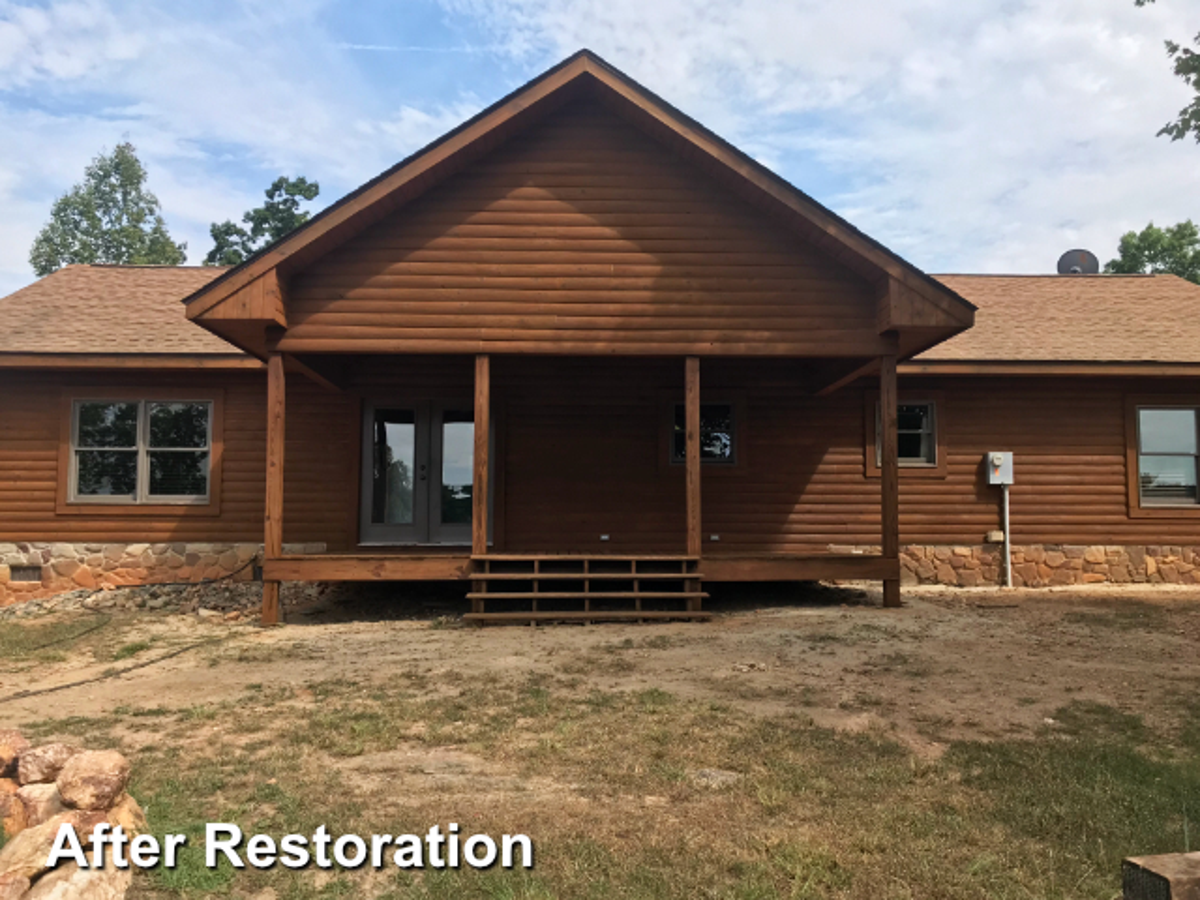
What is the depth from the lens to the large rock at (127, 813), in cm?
321.3
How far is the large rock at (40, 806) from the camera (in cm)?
308.0
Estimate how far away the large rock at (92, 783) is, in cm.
305.3
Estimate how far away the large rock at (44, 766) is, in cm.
326.8
